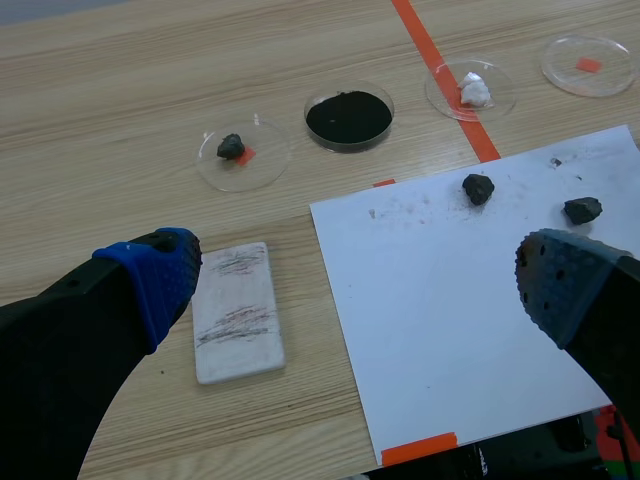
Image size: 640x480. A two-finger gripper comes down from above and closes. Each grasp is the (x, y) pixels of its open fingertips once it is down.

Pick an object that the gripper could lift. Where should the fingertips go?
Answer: [[449, 93], [497, 92]]

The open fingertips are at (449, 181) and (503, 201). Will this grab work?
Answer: Yes

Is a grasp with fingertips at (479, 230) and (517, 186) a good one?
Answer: No

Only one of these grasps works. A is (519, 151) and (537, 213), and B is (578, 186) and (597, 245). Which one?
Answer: B

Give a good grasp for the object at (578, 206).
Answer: [[551, 196], [603, 229]]

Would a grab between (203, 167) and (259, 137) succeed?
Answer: Yes

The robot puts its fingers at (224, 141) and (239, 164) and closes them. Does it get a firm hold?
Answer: Yes

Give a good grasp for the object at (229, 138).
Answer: [[222, 136], [245, 168]]

